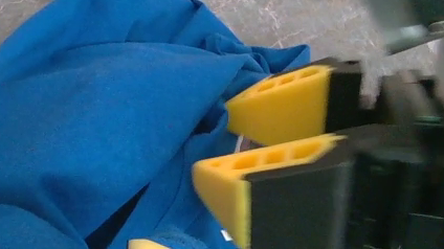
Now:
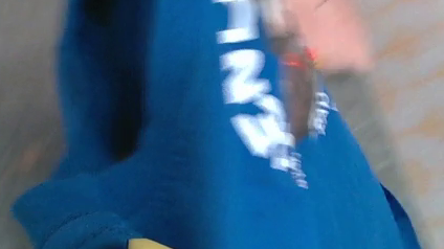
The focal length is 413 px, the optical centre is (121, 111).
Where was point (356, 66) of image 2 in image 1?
out of view
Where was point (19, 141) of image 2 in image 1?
hidden
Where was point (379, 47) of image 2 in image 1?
out of view
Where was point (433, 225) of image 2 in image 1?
out of view
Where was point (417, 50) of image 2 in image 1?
out of view
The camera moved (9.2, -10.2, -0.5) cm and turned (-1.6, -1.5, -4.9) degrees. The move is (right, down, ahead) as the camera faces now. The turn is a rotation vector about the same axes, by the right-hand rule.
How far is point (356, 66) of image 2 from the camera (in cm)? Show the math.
Match in image 1: out of view, so can't triangulate
Depth ≈ 59.0 cm
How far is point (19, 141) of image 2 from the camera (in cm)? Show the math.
Match in image 1: hidden, so can't triangulate
Depth ≈ 33.7 cm
